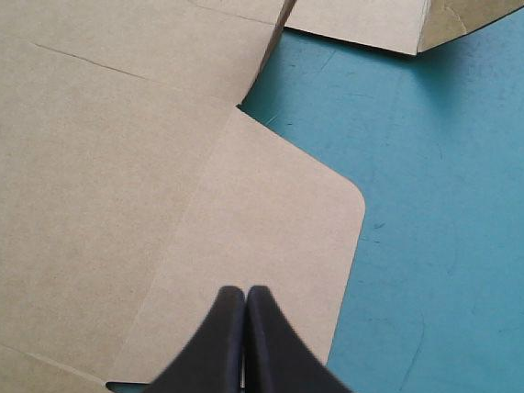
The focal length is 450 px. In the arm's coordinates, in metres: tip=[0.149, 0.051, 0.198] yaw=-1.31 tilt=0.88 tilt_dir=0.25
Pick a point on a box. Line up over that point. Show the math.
Box: pixel (84, 184)
Going straight down, the gripper lands at: (234, 383)
Gap right in the picture ≈ -0.095 m
Gap up in the picture ≈ 0.111 m
Picture right, in the arm's axes = (cos(yaw), sin(yaw)) = (cos(-1.31), sin(-1.31)) = (0.258, -0.966)
Picture up, in the arm's axes = (-sin(yaw), cos(yaw)) = (0.966, 0.258)
Move = gap right × picture right + gap up × picture up = -0.095 × (0.258, -0.966) + 0.111 × (0.966, 0.258) = (0.083, 0.120) m
New position = tip + move = (0.149, 0.051) + (0.083, 0.120) = (0.232, 0.171) m
Distance to move = √(0.083² + 0.120²) = 0.146 m
Already lined up (within 0.02 m)? 0.146 ≥ 0.02, so no
